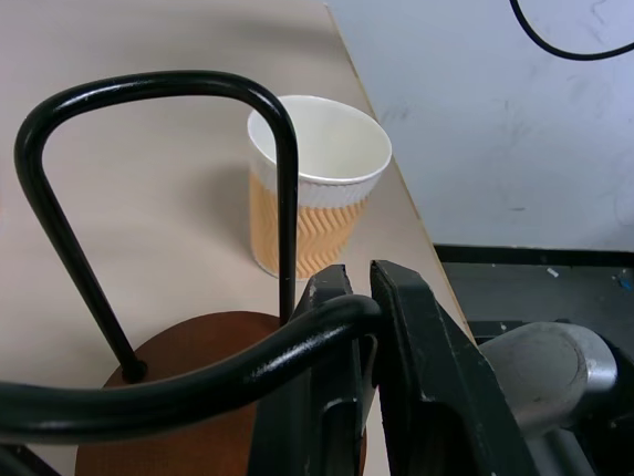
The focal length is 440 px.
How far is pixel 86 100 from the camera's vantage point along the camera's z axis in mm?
96

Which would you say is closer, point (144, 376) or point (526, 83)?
point (144, 376)

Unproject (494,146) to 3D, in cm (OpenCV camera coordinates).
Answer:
(40.4, -20.9, 100.4)

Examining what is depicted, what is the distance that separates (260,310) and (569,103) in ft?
3.16

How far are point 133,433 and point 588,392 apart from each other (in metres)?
0.40

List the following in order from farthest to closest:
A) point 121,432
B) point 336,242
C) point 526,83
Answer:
point 526,83, point 336,242, point 121,432

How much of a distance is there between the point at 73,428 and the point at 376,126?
0.692 feet

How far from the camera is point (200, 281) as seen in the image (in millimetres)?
243

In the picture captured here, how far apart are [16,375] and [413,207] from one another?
0.26 metres

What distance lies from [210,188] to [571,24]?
0.83 m

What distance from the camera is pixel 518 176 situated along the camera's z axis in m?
1.09

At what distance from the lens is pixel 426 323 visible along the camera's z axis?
0.230ft

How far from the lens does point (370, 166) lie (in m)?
0.24

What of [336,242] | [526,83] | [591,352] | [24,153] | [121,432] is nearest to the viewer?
[121,432]

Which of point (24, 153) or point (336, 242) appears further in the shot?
point (336, 242)

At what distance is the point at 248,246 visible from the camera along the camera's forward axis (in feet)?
0.88

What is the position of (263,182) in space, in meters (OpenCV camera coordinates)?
(-0.026, -0.028, 0.219)

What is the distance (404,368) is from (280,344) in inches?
0.72

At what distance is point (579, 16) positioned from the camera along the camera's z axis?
2.625 ft

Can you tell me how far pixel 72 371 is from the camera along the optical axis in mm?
194

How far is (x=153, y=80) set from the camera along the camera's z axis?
0.325ft

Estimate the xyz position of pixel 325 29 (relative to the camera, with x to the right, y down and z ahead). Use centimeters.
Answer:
(1.0, -24.4, 51.2)

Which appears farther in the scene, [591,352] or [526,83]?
[526,83]
